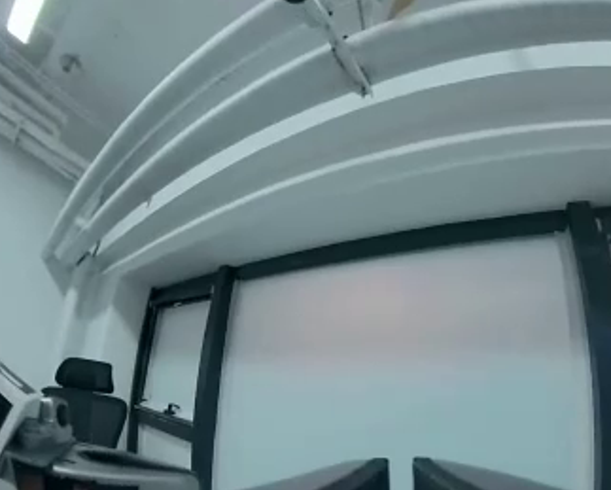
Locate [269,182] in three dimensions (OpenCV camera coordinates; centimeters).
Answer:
(-15.9, -27.1, 132.1)

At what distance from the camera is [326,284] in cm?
128.3

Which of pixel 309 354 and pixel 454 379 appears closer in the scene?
pixel 454 379

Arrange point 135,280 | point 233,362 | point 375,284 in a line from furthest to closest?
point 135,280, point 233,362, point 375,284

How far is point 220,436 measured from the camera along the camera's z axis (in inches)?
50.74

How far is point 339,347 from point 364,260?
38.7 centimetres

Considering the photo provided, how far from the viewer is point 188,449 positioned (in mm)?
1357

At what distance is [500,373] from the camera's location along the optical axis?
2.244 feet

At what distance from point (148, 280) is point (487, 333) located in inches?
87.33

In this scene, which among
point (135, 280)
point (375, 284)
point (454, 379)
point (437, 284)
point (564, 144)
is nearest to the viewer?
point (564, 144)

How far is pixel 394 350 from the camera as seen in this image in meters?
0.95

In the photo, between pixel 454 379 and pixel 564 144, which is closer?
pixel 564 144

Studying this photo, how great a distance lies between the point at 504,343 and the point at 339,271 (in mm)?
752

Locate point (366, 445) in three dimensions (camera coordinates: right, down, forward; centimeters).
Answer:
(17.9, 70.8, 84.0)

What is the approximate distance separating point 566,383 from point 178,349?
202.6cm

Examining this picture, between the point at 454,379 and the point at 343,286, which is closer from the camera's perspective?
the point at 454,379

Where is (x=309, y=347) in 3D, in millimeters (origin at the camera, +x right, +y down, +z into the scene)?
(2, 429, 1186)

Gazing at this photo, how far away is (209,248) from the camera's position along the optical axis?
5.157 ft

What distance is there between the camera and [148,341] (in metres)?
2.04

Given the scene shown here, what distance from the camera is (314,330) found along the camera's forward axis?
1.21 meters

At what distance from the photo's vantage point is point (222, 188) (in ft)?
4.84

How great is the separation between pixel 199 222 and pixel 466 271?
4.352 feet

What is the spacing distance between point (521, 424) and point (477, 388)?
184 millimetres
